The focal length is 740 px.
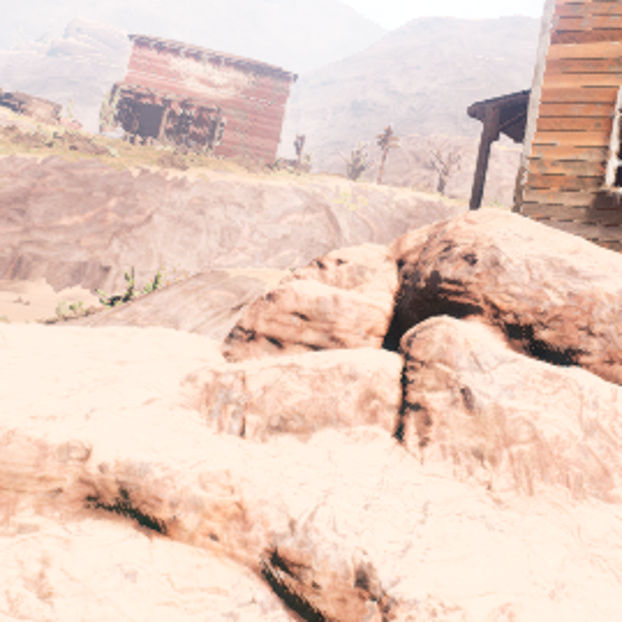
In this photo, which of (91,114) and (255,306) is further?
(91,114)

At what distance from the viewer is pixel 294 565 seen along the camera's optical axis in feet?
10.3

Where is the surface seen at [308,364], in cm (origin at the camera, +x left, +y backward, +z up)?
(-1, -449, -28)

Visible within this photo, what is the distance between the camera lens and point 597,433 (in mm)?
4060

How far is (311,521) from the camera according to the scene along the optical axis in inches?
128

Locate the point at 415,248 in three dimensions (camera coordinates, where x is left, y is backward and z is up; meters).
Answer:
(-0.94, -6.43, 0.58)

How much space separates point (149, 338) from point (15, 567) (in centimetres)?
295

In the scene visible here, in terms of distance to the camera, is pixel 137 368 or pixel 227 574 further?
pixel 137 368

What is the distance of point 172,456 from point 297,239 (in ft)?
85.3

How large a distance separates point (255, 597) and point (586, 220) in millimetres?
7963

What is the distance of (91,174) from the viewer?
98.2ft

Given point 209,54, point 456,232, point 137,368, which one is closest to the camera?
point 137,368

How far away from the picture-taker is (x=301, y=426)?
4285 millimetres

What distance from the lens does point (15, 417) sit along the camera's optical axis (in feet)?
11.6

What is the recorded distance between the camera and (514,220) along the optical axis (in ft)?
18.0

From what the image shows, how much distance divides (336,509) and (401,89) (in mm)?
76900

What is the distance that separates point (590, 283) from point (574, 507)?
158cm

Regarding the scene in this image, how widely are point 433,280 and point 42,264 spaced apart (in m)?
24.5

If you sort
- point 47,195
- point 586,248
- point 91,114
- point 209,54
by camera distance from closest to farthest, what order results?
point 586,248, point 47,195, point 209,54, point 91,114

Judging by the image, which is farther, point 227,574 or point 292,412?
point 292,412

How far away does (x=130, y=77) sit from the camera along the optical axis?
44952 mm

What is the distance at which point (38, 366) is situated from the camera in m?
4.44

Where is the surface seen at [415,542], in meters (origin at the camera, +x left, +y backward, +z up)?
(-0.46, -3.30, -0.95)
